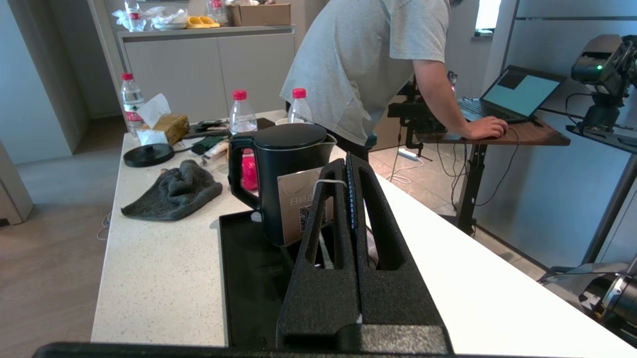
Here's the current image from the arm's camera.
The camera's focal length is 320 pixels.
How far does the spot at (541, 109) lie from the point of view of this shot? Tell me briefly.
In camera coordinates, the spot at (541, 109) has a depth of 1.2 meters.
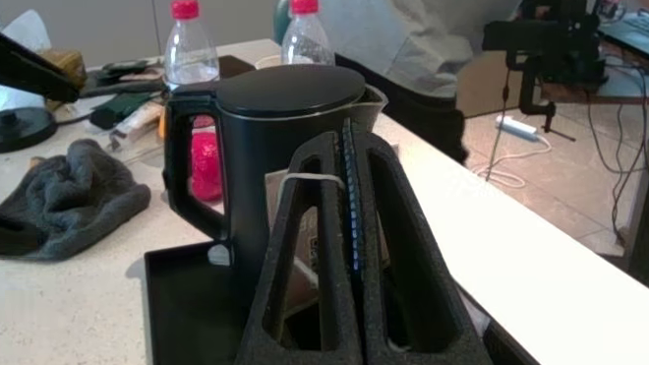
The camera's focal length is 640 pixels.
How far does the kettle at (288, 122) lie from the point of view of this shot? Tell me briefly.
In camera coordinates, the kettle at (288, 122) has a depth of 0.5 meters.
